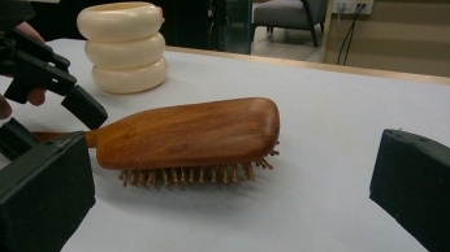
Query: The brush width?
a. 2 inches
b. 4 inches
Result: a
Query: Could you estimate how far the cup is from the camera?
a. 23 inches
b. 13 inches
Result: b
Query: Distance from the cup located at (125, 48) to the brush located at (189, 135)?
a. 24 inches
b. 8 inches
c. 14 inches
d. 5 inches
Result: b
